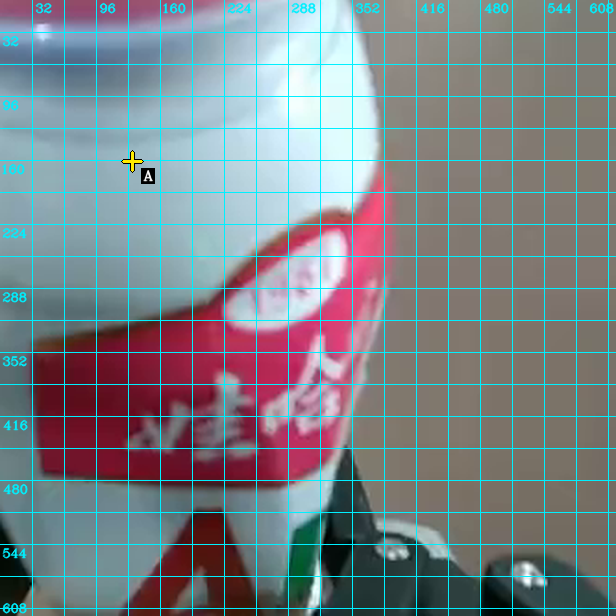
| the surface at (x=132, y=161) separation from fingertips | 11.7 centimetres. |
